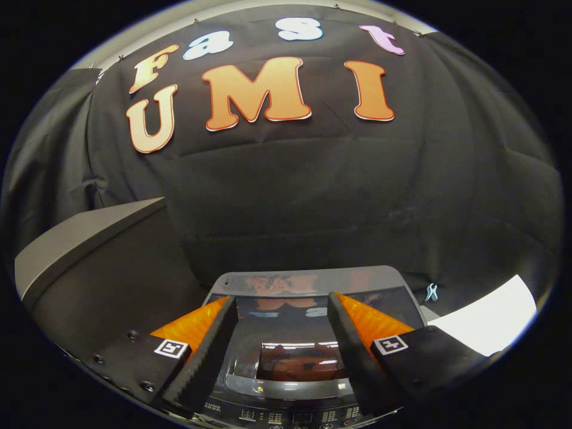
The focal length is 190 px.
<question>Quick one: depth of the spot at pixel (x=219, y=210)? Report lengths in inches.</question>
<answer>27.9 inches</answer>
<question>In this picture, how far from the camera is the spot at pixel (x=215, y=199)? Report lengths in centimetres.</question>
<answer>69.2 centimetres</answer>
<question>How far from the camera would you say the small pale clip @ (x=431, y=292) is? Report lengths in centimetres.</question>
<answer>87.1 centimetres</answer>
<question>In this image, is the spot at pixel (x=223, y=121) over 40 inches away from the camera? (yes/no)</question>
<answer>no</answer>
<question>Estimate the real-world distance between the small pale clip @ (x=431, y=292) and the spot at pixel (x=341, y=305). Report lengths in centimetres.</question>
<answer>129.1 centimetres</answer>
